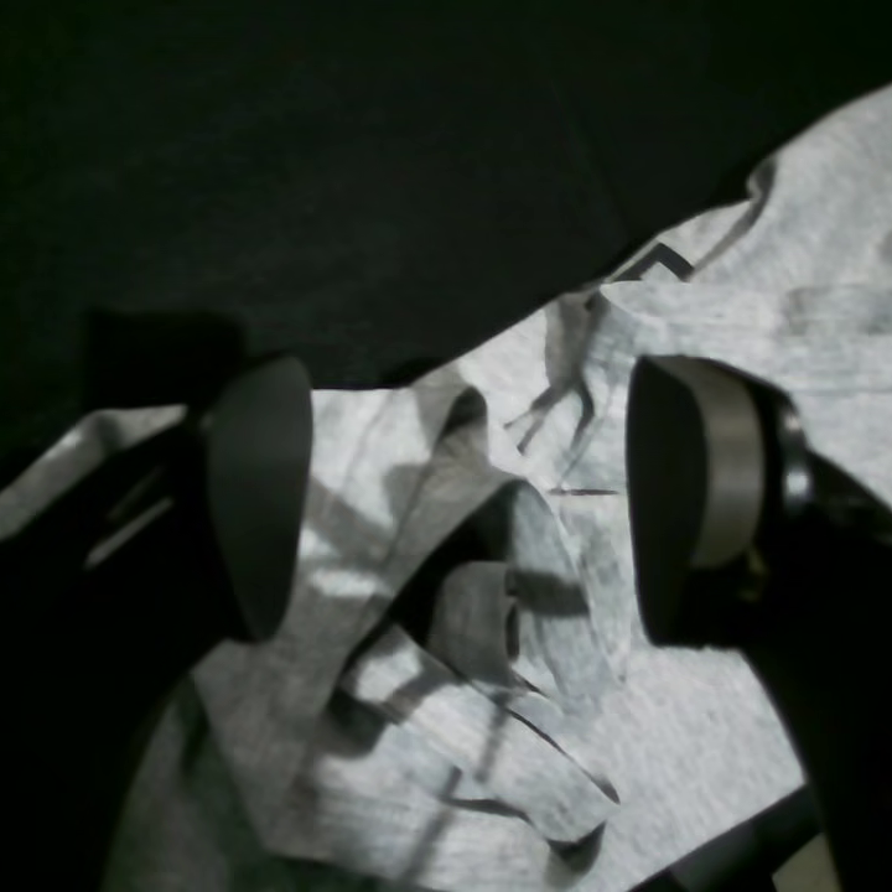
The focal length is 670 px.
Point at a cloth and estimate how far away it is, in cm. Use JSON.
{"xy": [518, 751], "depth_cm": 18.9}
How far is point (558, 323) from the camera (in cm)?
22.7
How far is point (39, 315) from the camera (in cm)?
19.5
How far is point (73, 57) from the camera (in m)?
0.203
